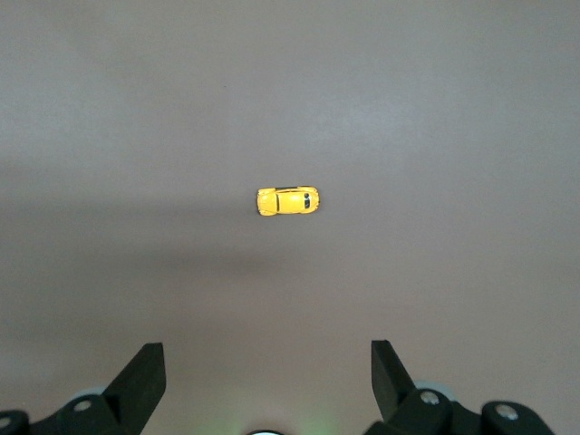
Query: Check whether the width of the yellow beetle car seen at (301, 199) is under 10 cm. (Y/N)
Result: Y
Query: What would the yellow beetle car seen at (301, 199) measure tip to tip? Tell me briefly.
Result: Estimated 10.4 cm.
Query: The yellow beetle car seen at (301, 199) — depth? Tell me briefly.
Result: Roughly 58.5 cm from the viewpoint.
